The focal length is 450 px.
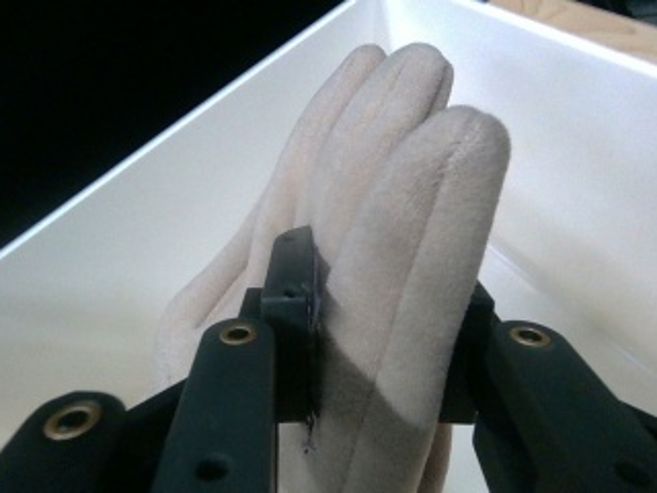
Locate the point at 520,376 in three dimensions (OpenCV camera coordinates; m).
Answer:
(0.027, 0.018, 0.064)

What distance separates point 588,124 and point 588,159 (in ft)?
0.05

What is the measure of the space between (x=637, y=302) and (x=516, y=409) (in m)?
0.17

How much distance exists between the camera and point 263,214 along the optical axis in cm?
12.9

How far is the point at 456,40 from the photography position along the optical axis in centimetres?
18.2

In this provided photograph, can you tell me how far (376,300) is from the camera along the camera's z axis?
7.8 centimetres

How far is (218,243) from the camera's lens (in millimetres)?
235

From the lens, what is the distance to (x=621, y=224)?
173mm

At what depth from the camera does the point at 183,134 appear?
18.9cm

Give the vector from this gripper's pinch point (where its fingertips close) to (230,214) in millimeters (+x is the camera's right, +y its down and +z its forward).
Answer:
(-55, -23, 116)

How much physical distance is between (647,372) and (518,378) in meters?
0.20

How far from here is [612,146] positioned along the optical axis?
152 mm

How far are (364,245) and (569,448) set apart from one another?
42 mm

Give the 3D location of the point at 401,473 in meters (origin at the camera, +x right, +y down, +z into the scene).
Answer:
(0.013, 0.040, 0.079)

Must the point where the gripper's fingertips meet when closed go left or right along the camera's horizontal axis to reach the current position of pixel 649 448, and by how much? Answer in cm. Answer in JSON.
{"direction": "right", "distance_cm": 3.2}

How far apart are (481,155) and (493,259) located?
0.654 ft

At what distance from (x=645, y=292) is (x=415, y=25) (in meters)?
0.15

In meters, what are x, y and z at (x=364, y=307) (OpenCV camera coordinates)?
(0.006, 0.011, 0.079)

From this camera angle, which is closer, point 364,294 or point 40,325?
point 364,294

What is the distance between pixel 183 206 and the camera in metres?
0.21

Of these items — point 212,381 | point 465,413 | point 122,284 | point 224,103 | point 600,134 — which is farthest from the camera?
point 122,284

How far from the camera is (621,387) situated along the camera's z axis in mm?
213

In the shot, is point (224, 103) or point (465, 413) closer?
point (465, 413)

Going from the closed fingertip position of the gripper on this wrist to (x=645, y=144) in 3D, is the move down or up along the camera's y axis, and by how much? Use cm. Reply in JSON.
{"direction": "up", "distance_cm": 3.8}

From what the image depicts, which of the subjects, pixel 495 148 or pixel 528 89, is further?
pixel 528 89

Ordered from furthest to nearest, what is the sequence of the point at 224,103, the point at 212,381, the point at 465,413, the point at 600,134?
1. the point at 224,103
2. the point at 600,134
3. the point at 465,413
4. the point at 212,381

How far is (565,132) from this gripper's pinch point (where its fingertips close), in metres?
0.11
